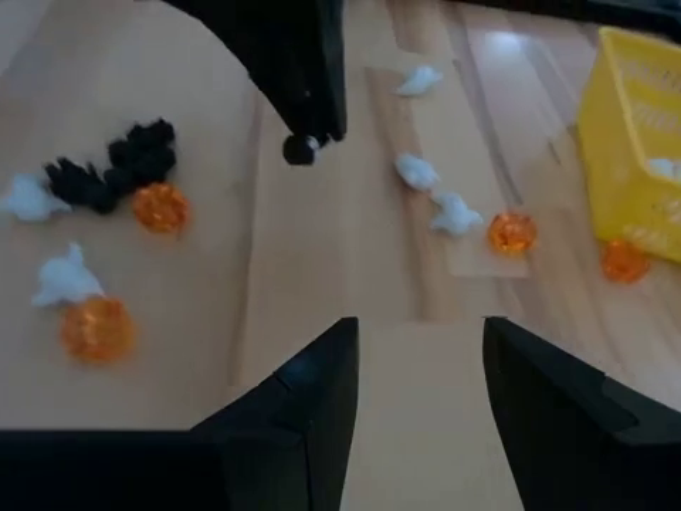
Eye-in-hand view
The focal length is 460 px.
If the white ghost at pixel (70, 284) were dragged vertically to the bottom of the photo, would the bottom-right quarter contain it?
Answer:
No.
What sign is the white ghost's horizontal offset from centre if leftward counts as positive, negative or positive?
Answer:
Positive.
